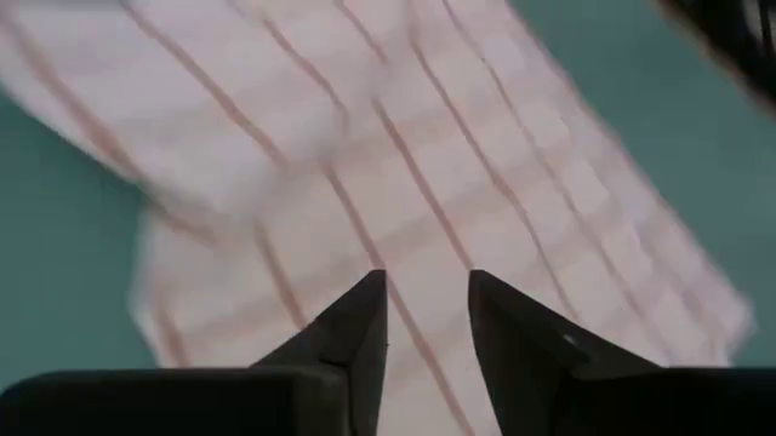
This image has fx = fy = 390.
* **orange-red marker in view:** false
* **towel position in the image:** [400, 171]
